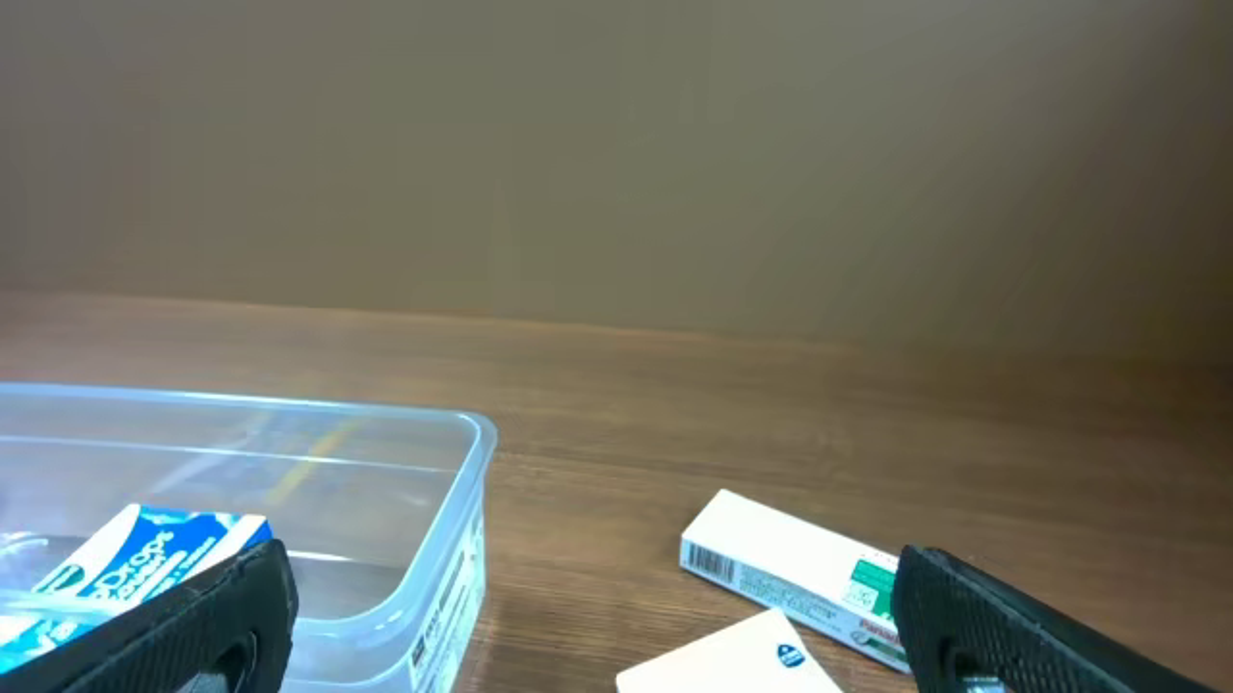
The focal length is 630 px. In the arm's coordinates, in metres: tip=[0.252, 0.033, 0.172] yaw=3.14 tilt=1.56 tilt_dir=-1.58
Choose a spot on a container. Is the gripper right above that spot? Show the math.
Container: at (357, 472)
Spot straight below the gripper: below the image
Gap right in the image ≈ -0.125 m
Gap up in the image ≈ 0.183 m
Image right, in the arm's axes = (cos(yaw), sin(yaw)) = (cos(3.14), sin(3.14)) = (-1.000, 0.002)
Image up, in the arm's axes = (-sin(yaw), cos(yaw)) = (-0.002, -1.000)
Move = gap right × image right + gap up × image up = -0.125 × (-1.000, 0.002) + 0.183 × (-0.002, -1.000) = (0.125, -0.183) m
New position = tip + move = (0.252, 0.033) + (0.125, -0.183) = (0.377, -0.150) m
Distance to move = √(0.125² + (-0.183)²) = 0.222 m
Lined up (within 0.02 m)? 0.222 ≥ 0.02, so no
